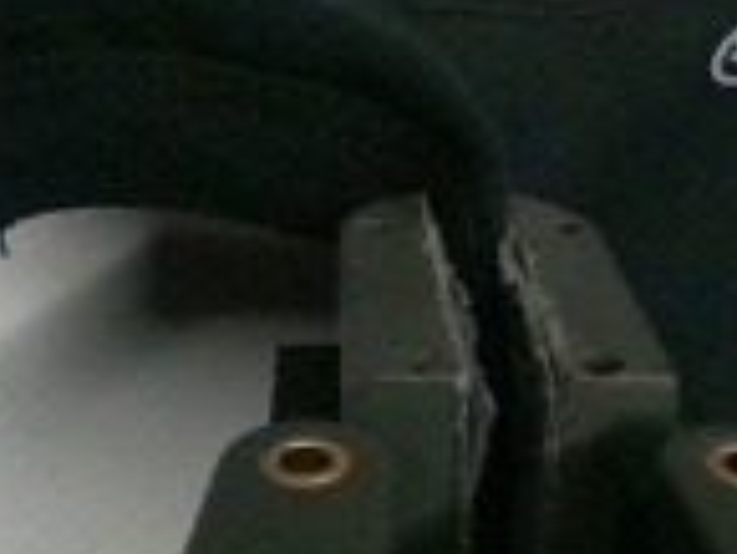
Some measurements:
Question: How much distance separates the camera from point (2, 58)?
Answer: 11 centimeters.

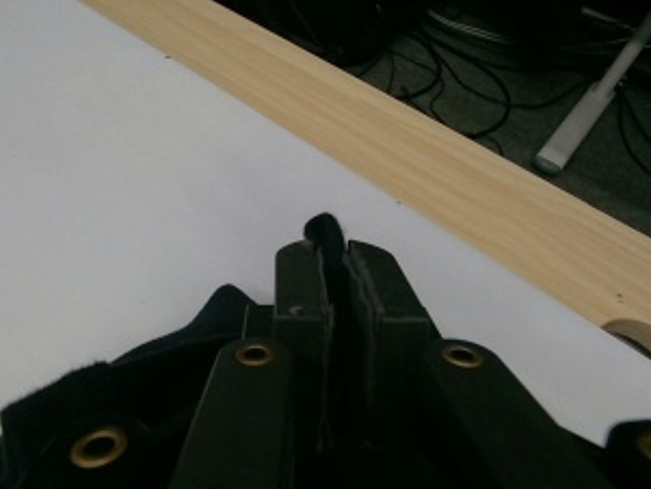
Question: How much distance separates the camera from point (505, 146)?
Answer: 130 centimeters.

